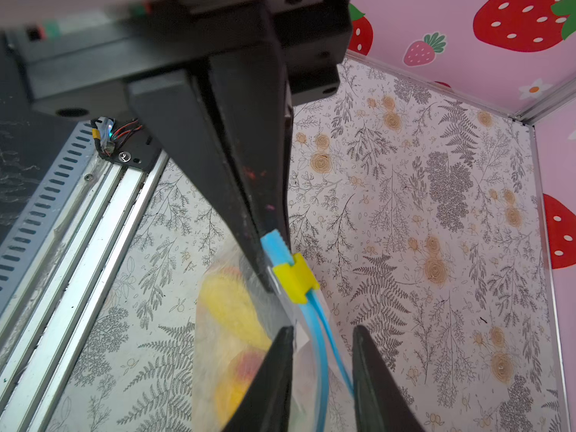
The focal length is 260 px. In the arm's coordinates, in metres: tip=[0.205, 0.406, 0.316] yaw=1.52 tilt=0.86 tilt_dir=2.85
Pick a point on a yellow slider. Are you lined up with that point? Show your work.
Yellow slider: pixel (296, 278)
Where the gripper would land if it went straight down: (262, 310)
Error right in the image ≈ -0.012 m, ignoring height (the point only appears right of the landing spot because of the viewpoint)
Error up in the image ≈ 0.019 m
Image right, in the arm's axes = (cos(yaw), sin(yaw)) = (cos(1.52), sin(1.52)) = (0.051, 0.999)
Image up, in the arm's axes = (-sin(yaw), cos(yaw)) = (-0.999, 0.051)
Move = error right × image right + error up × image up = -0.012 × (0.051, 0.999) + 0.019 × (-0.999, 0.051) = (-0.020, -0.011) m
Goal = tip + move = (0.205, 0.406) + (-0.020, -0.011) = (0.185, 0.395) m
Distance to move = √((-0.020)² + (-0.011)²) = 0.023 m
Lined up (within 0.02 m)? 0.023 ≥ 0.02, so no
